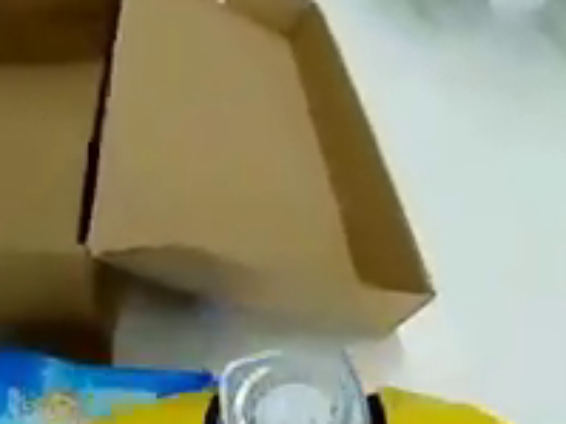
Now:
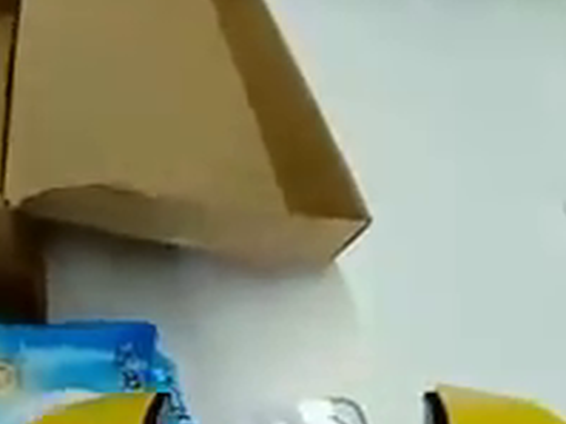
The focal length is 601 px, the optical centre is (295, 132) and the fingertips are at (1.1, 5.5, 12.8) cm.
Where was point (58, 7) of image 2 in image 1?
[147, 62]
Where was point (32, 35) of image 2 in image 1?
[121, 90]
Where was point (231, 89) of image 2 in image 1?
[310, 157]
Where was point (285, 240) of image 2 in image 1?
[351, 309]
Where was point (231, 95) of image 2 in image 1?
[310, 163]
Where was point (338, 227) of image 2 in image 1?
[403, 300]
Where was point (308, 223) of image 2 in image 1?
[375, 294]
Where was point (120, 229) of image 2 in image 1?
[194, 287]
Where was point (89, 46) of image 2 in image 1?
[176, 107]
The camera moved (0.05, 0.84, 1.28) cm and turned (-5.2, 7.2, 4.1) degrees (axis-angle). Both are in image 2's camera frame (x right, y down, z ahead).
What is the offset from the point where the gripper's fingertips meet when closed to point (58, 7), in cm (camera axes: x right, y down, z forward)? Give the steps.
Match in image 1: (147, 62)
Lens distortion: too large to triangulate
Estimated depth ≈ 31.4 cm
Right of the camera ≈ -13.4 cm
Down from the camera ≈ -7.1 cm
Offset = (right, down, depth) − fingertips = (-13.4, -7.1, 31.4) − (1.1, 5.5, 12.8) = (-14.5, -12.6, 18.6) cm
Between the fingers? no
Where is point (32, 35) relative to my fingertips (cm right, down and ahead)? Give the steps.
Match in image 1: (121, 90)
Lens distortion: too large to triangulate
Estimated depth ≈ 28.0 cm
Right of the camera ≈ -13.3 cm
Down from the camera ≈ -4.9 cm
Offset = (right, down, depth) − fingertips = (-13.3, -4.9, 28.0) − (1.1, 5.5, 12.8) = (-14.4, -10.4, 15.2) cm
Between the fingers? no
